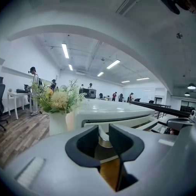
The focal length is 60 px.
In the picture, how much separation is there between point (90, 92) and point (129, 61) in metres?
3.217

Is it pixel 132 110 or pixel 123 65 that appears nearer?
pixel 132 110

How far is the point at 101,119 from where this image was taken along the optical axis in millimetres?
143

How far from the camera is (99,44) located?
2206 mm

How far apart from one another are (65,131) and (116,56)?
12.959 feet

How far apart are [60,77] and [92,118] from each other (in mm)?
6239

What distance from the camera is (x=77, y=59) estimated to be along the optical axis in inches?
142.89

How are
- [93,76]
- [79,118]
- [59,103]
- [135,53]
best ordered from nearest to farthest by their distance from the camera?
[79,118] < [59,103] < [135,53] < [93,76]

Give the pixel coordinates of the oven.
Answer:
(113, 108)

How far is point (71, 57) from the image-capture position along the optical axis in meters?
3.407

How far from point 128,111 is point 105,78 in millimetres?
5965

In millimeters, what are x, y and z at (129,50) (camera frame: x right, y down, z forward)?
(679, -1097, 952)

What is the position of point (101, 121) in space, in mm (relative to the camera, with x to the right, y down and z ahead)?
(10, 62, 145)

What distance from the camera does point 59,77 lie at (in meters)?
4.860

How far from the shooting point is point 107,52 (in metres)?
2.725

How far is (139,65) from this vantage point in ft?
10.081

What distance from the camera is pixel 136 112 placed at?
0.182 meters

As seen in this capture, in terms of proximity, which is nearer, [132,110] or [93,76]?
[132,110]
